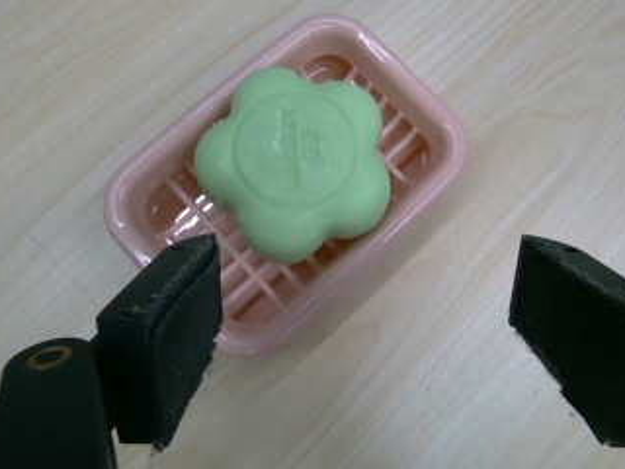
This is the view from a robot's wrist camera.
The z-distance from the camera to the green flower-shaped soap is 13.2 cm.
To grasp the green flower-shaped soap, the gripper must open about 5.9 cm.
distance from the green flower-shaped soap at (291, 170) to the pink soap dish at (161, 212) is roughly 6.3 cm
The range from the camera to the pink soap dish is 16.3 cm.
